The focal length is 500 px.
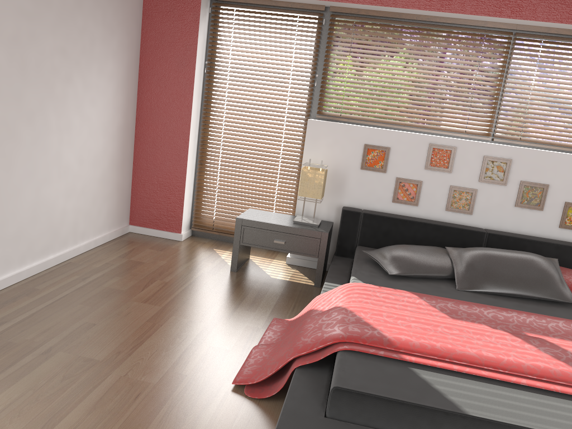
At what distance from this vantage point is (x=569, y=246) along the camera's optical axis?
3548 mm

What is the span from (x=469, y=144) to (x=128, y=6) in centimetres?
283

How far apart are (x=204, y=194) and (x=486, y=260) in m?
2.45

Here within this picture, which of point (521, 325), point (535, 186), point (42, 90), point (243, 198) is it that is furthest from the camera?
point (243, 198)

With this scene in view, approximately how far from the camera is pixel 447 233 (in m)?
3.69

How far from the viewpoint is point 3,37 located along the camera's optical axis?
2674 mm

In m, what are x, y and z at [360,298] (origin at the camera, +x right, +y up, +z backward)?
(0.39, -0.45, -2.62)

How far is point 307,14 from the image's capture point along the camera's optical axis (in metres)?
4.07

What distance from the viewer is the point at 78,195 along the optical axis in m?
3.61

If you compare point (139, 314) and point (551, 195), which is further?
point (551, 195)

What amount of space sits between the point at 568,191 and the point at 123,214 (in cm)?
358

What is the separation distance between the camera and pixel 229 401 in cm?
215

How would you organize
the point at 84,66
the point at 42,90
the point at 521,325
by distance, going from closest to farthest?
the point at 521,325, the point at 42,90, the point at 84,66

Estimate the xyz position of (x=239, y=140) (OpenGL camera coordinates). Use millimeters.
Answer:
(-406, 644, -4312)

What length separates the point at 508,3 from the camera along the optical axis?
359 cm

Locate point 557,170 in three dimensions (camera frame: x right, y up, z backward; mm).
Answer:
(1996, 323, -3645)

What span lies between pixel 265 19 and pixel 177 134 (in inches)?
47.9

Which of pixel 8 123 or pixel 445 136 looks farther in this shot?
pixel 445 136

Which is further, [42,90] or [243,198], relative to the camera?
[243,198]

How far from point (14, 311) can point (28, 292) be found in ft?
0.86

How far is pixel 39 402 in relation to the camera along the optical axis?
1979mm

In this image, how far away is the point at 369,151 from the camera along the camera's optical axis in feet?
12.7

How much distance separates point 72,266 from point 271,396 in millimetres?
1938
